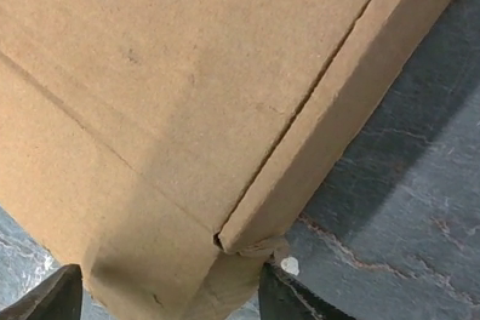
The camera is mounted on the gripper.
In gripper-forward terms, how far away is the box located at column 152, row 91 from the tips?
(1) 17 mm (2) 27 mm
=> 2
